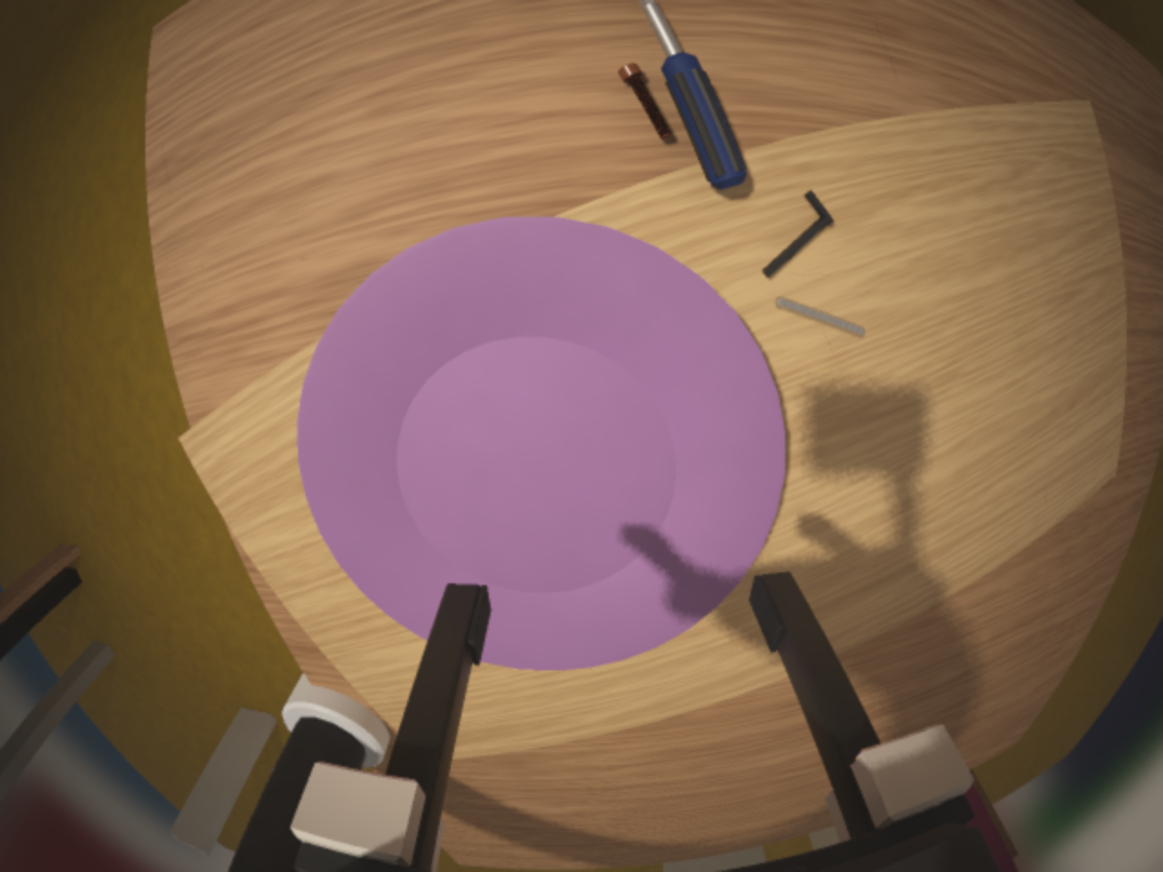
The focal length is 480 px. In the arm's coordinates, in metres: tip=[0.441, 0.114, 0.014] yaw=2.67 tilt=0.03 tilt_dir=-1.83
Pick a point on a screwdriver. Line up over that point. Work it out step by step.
Screwdriver: pixel (698, 108)
Spot straight below the gripper: (606, 454)
Offset right in the image ≈ 0.038 m
Offset up in the image ≈ 0.151 m
Image right, in the arm's axes = (cos(yaw), sin(yaw)) = (cos(2.67), sin(2.67)) = (-0.891, 0.454)
Image up, in the arm's axes = (-sin(yaw), cos(yaw)) = (-0.454, -0.891)
Move = offset right × image right + offset up × image up = 0.038 × (-0.891, 0.454) + 0.151 × (-0.454, -0.891) = (-0.102, -0.117) m
Goal = tip + move = (0.441, 0.114) + (-0.102, -0.117) = (0.339, -0.003) m
Distance to move = √((-0.102)² + (-0.117)²) = 0.155 m
Lined up to begin with (within 0.02 m)? 0.155 ≥ 0.02, so no
